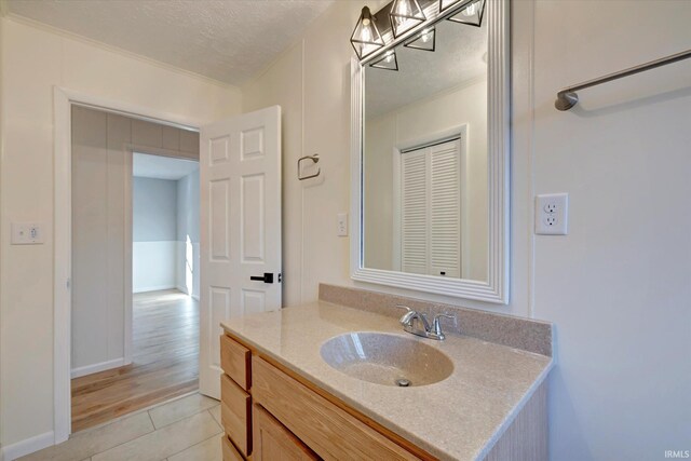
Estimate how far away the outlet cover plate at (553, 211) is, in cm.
83.6
